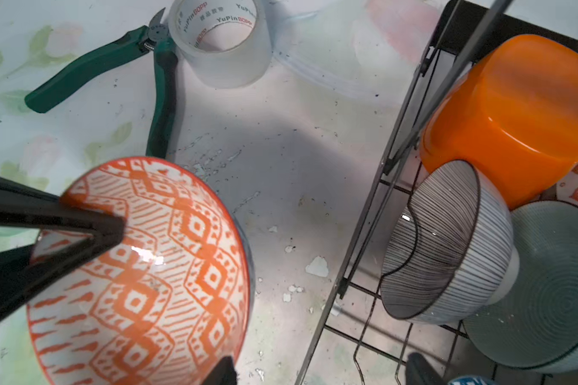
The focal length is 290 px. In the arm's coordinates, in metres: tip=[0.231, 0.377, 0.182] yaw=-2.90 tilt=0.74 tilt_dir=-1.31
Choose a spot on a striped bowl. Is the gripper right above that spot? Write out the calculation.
Striped bowl: pixel (462, 283)
Spot straight below the gripper: (319, 321)
Error right in the image ≈ 0.078 m
Error up in the image ≈ 0.027 m
Image right, in the arm's axes = (cos(yaw), sin(yaw)) = (cos(-2.90), sin(-2.90)) = (-0.971, -0.239)
Image up, in the arm's axes = (-sin(yaw), cos(yaw)) = (0.239, -0.971)
Move = error right * image right + error up * image up = 0.078 * (-0.971, -0.239) + 0.027 * (0.239, -0.971) = (-0.069, -0.045) m
Target = tip + move = (0.231, 0.377) + (-0.069, -0.045) = (0.162, 0.332) m
Distance to move = sqrt((-0.069)^2 + (-0.045)^2) = 0.082 m
Lined up (within 0.02 m)? 0.082 >= 0.02, so no
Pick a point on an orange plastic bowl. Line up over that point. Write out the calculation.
Orange plastic bowl: pixel (135, 325)
Spot straight below the gripper: (319, 321)
Error right in the image ≈ -0.104 m
Error up in the image ≈ 0.007 m
Image right, in the arm's axes = (cos(yaw), sin(yaw)) = (cos(-2.90), sin(-2.90)) = (-0.971, -0.239)
Image up, in the arm's axes = (-sin(yaw), cos(yaw)) = (0.239, -0.971)
Move = error right * image right + error up * image up = -0.104 * (-0.971, -0.239) + 0.007 * (0.239, -0.971) = (0.103, 0.018) m
Target = tip + move = (0.231, 0.377) + (0.103, 0.018) = (0.334, 0.395) m
Distance to move = sqrt(0.103^2 + 0.018^2) = 0.105 m
Lined up before the move (within 0.02 m)? 0.105 >= 0.02, so no
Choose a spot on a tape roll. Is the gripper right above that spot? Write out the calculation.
Tape roll: pixel (218, 25)
Spot straight below the gripper: (319, 321)
Error right in the image ≈ -0.113 m
Error up in the image ≈ 0.300 m
Image right, in the arm's axes = (cos(yaw), sin(yaw)) = (cos(-2.90), sin(-2.90)) = (-0.971, -0.239)
Image up, in the arm's axes = (-sin(yaw), cos(yaw)) = (0.239, -0.971)
Move = error right * image right + error up * image up = -0.113 * (-0.971, -0.239) + 0.300 * (0.239, -0.971) = (0.181, -0.264) m
Target = tip + move = (0.231, 0.377) + (0.181, -0.264) = (0.412, 0.113) m
Distance to move = sqrt(0.181^2 + (-0.264)^2) = 0.320 m
Lined up (within 0.02 m)? 0.320 >= 0.02, so no
